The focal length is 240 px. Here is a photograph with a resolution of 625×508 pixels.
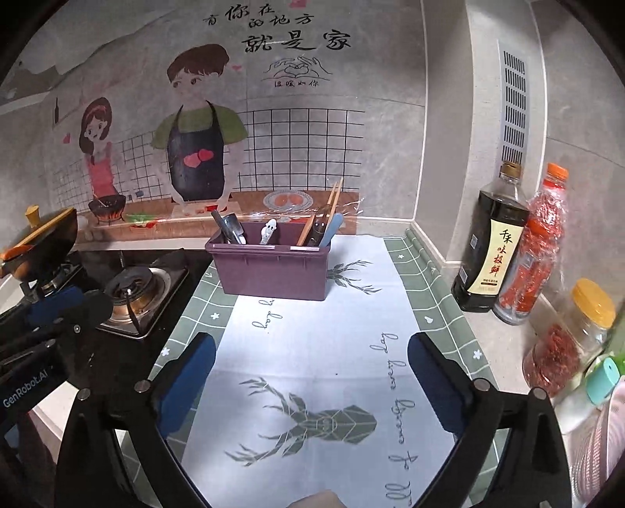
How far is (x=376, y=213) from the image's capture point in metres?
0.571

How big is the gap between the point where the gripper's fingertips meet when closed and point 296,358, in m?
0.197

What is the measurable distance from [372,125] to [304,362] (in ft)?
1.592

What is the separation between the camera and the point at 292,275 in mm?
374

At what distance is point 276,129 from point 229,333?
428 millimetres

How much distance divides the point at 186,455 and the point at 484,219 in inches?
19.86

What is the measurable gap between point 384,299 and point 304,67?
50.5 cm

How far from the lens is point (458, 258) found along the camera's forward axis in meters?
0.399

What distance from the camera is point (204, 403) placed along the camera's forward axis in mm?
236

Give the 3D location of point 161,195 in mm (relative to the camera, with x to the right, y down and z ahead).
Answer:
(-415, -196, 553)

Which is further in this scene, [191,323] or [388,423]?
[191,323]

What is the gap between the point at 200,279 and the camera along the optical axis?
44.0cm

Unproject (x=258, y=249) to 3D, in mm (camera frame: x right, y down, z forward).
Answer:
(-77, -23, 342)

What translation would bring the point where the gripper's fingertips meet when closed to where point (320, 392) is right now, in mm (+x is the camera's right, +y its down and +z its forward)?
(9, 115, 132)

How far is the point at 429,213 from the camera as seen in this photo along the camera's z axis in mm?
476

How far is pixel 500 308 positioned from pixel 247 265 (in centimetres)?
45.7

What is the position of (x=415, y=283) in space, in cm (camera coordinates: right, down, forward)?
(20.1, 3.3, 43.5)

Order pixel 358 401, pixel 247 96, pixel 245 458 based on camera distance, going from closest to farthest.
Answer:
pixel 245 458 < pixel 358 401 < pixel 247 96

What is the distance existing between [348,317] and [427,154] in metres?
0.402

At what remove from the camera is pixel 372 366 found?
0.290 m

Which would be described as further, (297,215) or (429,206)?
(297,215)

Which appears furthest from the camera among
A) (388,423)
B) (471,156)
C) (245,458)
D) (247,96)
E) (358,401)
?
(247,96)

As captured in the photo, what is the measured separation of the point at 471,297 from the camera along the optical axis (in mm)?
351

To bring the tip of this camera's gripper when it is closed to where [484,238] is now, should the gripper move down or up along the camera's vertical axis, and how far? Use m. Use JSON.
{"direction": "up", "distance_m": 0.079}

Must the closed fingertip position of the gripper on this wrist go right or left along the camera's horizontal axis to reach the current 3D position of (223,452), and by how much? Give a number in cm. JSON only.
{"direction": "left", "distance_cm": 9.5}

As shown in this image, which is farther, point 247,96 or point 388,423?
point 247,96

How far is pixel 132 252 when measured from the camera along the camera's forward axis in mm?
537
